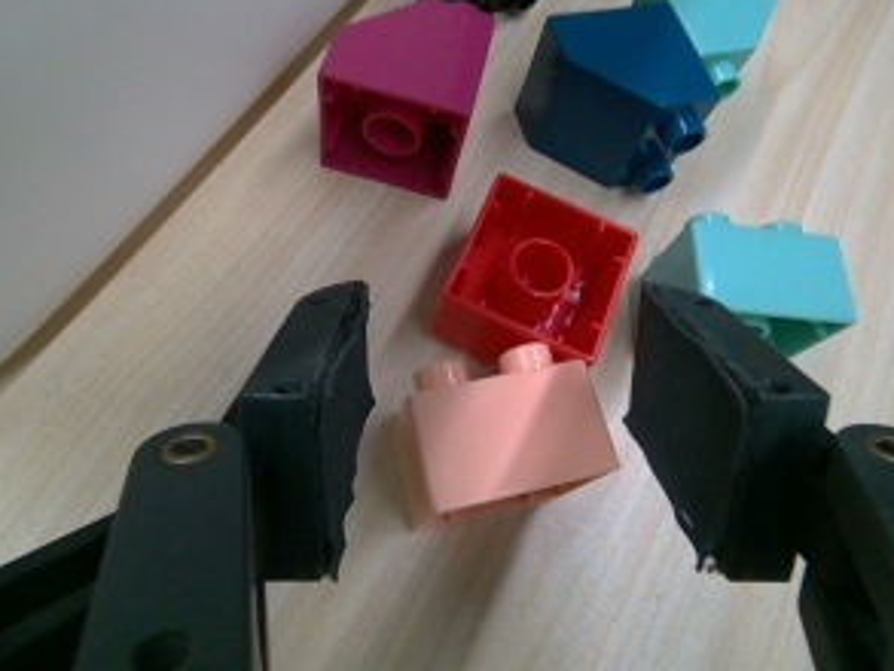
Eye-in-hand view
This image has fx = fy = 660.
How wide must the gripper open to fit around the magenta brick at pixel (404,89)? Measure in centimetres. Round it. 3
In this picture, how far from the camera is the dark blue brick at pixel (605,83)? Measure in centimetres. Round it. 14
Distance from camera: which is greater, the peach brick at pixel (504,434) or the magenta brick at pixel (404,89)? magenta brick
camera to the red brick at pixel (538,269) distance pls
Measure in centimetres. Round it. 14
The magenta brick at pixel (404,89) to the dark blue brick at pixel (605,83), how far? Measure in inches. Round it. 2
